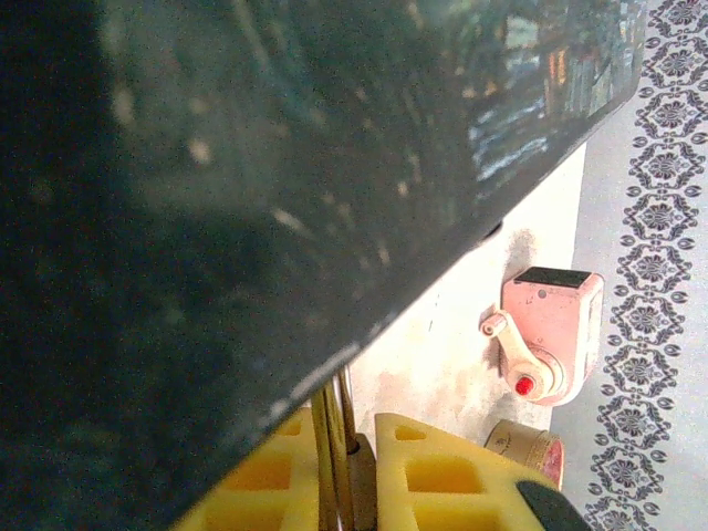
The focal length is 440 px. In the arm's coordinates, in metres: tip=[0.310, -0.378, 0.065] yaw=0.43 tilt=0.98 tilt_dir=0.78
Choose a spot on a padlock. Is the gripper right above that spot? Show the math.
Padlock: pixel (362, 492)
Spot straight below the gripper: (201, 370)
Offset right in the image ≈ -0.021 m, after correcting for the viewing angle (in raw pixels, the point is right of the landing spot)
Offset up in the image ≈ 0.004 m
Image right, in the arm's axes = (cos(yaw), sin(yaw)) = (cos(0.43), sin(0.43)) = (0.909, 0.417)
Image up, in the arm's axes = (-sin(yaw), cos(yaw)) = (-0.417, 0.909)
Move = offset right · image right + offset up · image up = -0.021 · (0.909, 0.417) + 0.004 · (-0.417, 0.909) = (-0.021, -0.005) m
Goal = tip + move = (0.310, -0.378) + (-0.021, -0.005) = (0.289, -0.383) m
Length of the move = √((-0.021)² + (-0.005)²) = 0.022 m
Lined up (within 0.02 m)? 0.022 ≥ 0.02, so no
